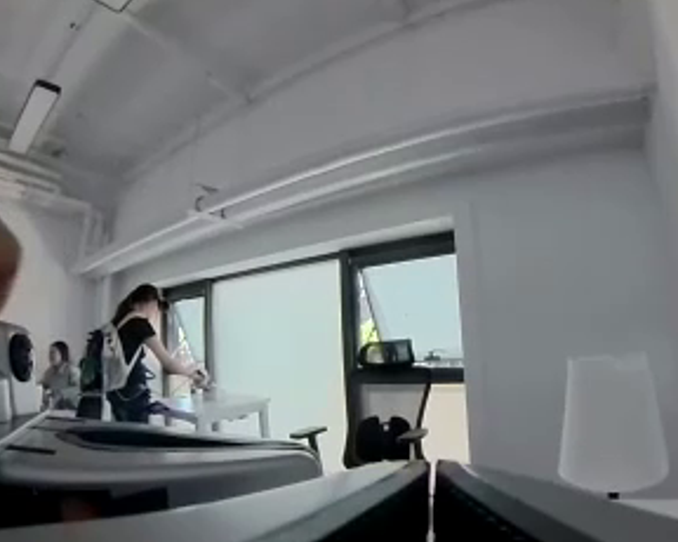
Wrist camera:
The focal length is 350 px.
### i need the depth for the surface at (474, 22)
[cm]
181.2 cm

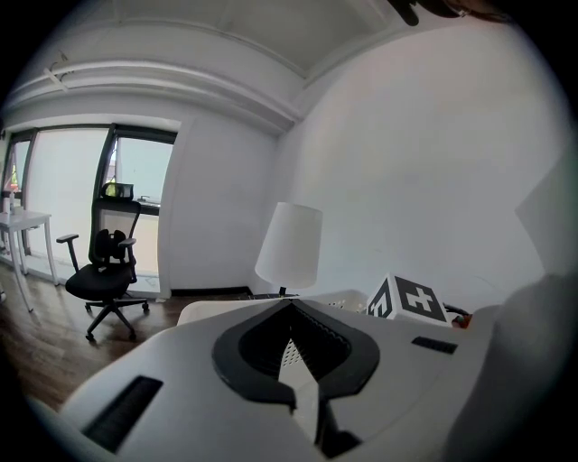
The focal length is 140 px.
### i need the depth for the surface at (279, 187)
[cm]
128.4 cm

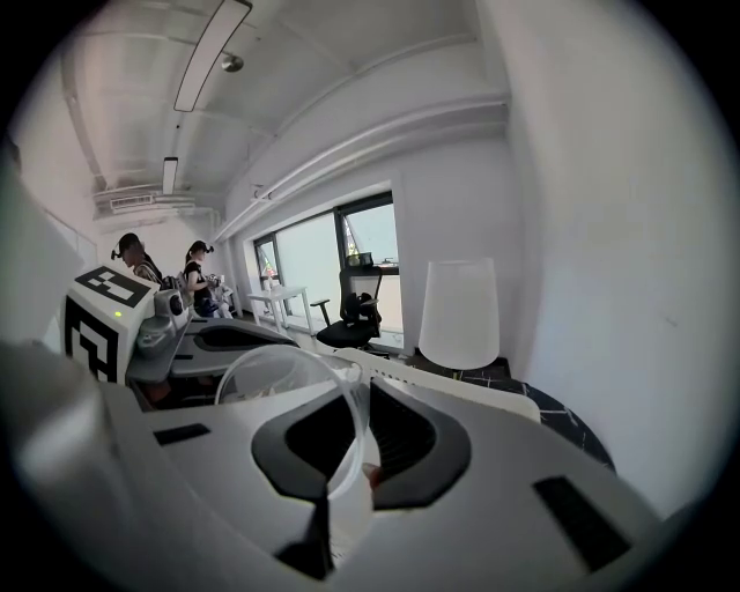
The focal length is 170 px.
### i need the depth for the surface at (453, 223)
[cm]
130.0 cm

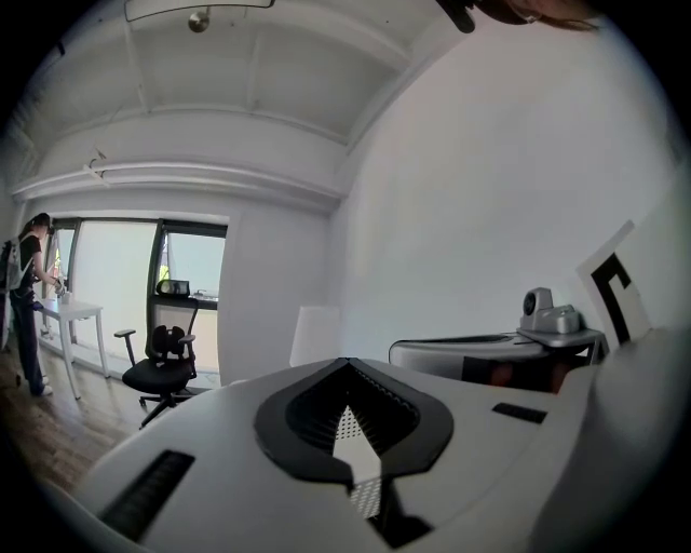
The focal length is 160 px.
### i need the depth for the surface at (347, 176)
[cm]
142.7 cm

